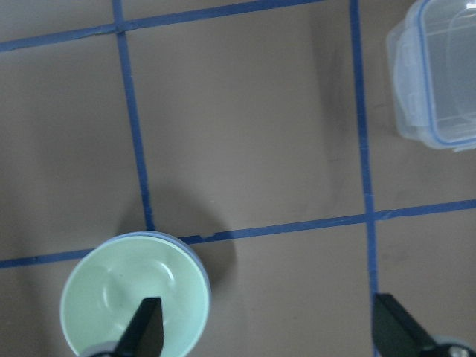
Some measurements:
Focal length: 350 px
How far are the tips of the gripper jaws from the green bowl at (137, 265)? A rough figure will do.
Answer:
The green bowl at (137, 265) is 11 in away.
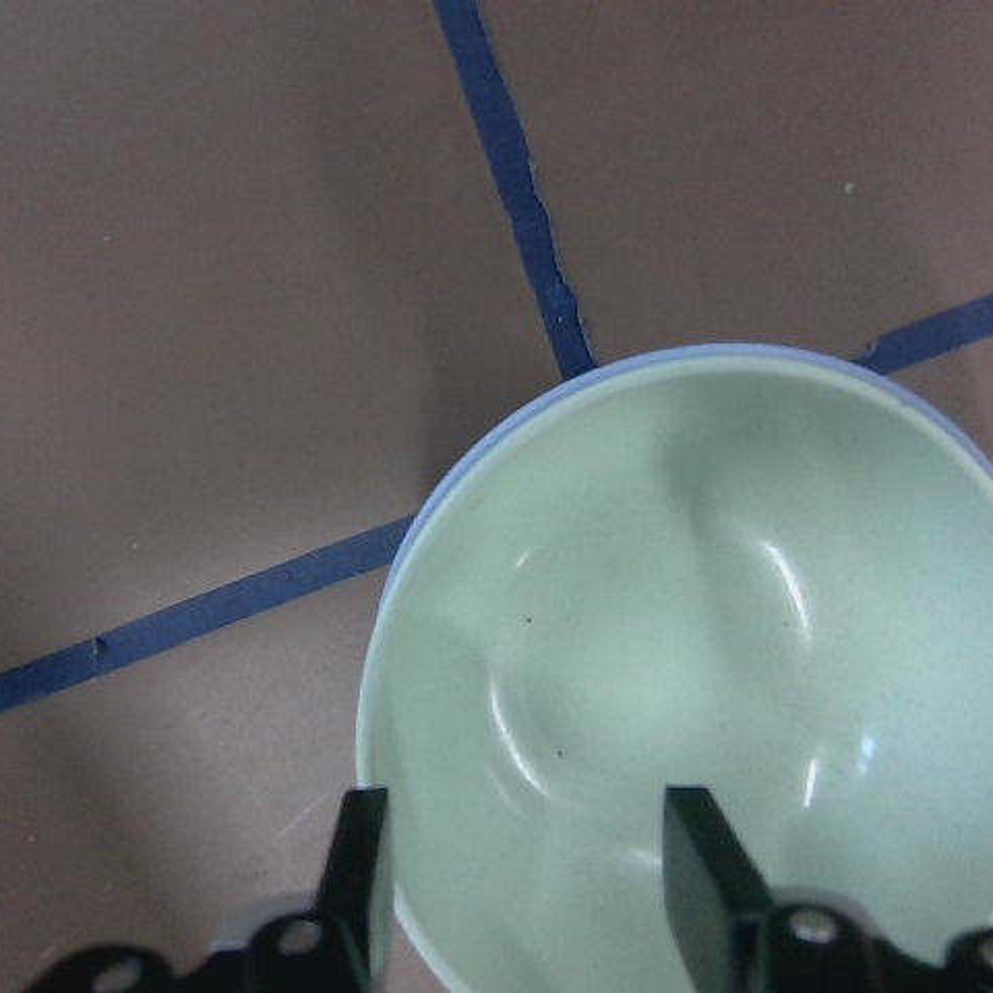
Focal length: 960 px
How far are the tips of the gripper jaws from the green bowl at (733, 569)? A rough figure will do.
Answer:
The green bowl at (733, 569) is 4 in away.
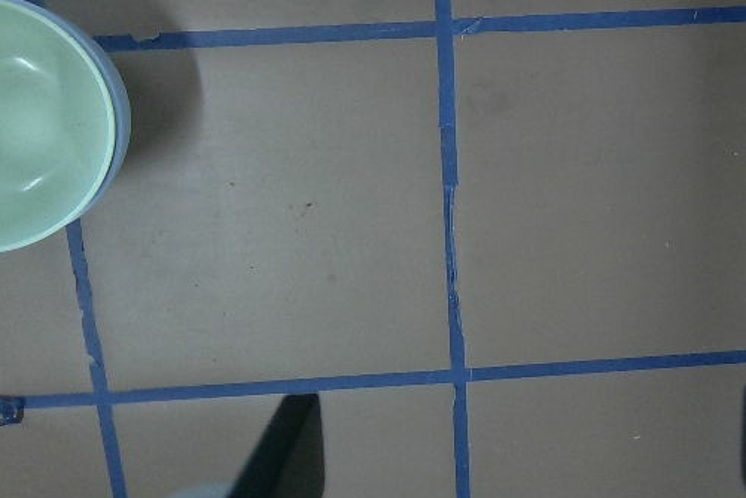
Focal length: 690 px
How far are the tips of the gripper jaws from the green bowl at (54, 99)? A rough figure will do.
Answer:
The green bowl at (54, 99) is 15 in away.
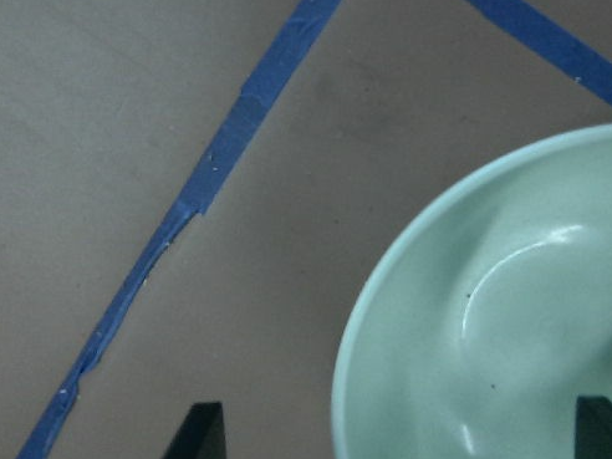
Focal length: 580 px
How far are the tips of the gripper jaws from the green bowl at (581, 266)? A rough figure will do.
Answer:
The green bowl at (581, 266) is 3 in away.
